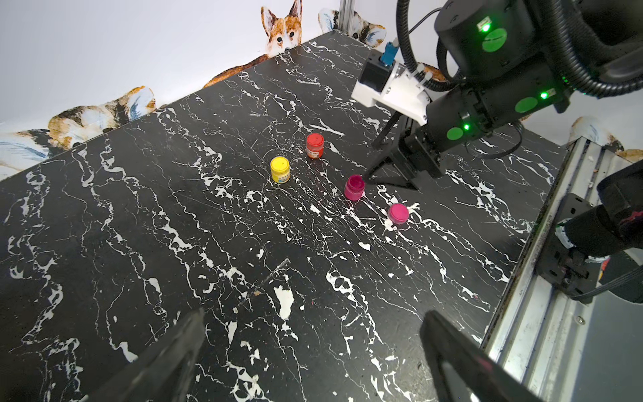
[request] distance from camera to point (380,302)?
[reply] Point (380,302) lies at roughly 12.5 inches from the camera.
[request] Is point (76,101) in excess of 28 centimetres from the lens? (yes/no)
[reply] Yes.
